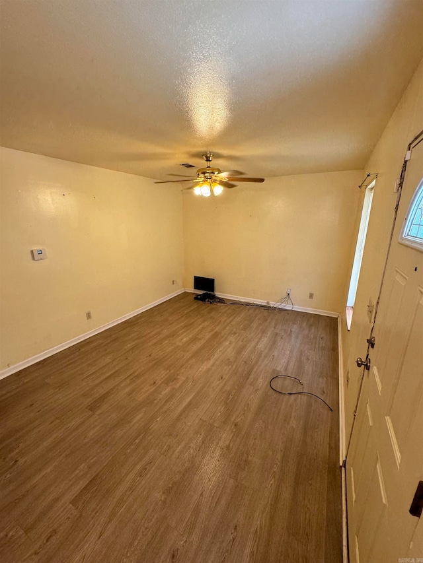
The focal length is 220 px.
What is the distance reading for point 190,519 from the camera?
4.24 feet

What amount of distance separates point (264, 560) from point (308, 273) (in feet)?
11.9

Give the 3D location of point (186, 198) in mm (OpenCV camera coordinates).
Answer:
(-551, -1789, 4746)

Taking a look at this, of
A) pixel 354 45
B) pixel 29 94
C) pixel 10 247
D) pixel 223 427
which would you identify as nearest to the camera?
pixel 354 45

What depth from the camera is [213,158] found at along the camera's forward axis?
2617 mm

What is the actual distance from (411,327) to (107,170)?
12.3ft

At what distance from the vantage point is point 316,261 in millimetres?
3910

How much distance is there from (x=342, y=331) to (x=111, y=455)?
3.14m

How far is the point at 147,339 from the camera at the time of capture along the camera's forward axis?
3.23 m

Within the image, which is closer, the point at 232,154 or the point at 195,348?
the point at 232,154

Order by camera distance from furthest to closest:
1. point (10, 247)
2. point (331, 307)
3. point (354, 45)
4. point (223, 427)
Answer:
1. point (331, 307)
2. point (10, 247)
3. point (223, 427)
4. point (354, 45)

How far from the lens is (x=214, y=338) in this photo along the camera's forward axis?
326 centimetres

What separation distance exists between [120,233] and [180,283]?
78.9 inches

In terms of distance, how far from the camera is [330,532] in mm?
1240

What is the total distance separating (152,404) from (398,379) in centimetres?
198

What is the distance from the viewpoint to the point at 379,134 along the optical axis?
6.13 feet

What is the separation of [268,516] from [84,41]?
2.59 metres

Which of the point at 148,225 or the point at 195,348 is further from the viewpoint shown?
the point at 148,225

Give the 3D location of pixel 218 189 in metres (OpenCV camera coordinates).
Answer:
(0.08, -1.12, 2.67)

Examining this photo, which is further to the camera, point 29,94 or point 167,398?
point 167,398

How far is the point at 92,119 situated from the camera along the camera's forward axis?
1603 mm

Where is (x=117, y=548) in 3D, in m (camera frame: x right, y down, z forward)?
(-0.50, 1.43, 1.17)

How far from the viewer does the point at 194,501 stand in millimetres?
1368
